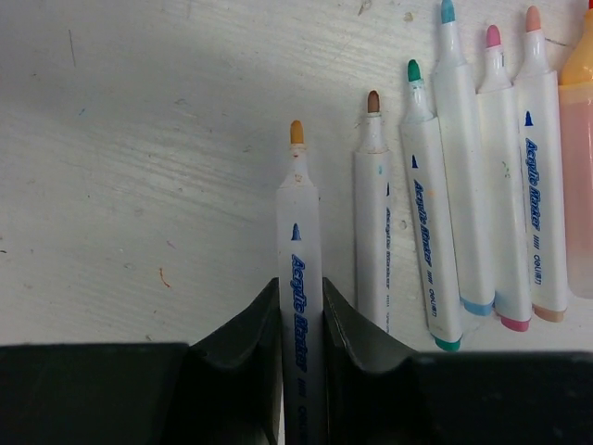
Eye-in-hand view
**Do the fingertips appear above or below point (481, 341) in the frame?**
The fingertips appear above point (481, 341) in the frame.

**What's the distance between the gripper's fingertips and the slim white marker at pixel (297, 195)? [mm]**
It's 53 mm.

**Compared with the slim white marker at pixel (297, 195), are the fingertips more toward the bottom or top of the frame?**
The fingertips are closer to the bottom edge than the slim white marker at pixel (297, 195).

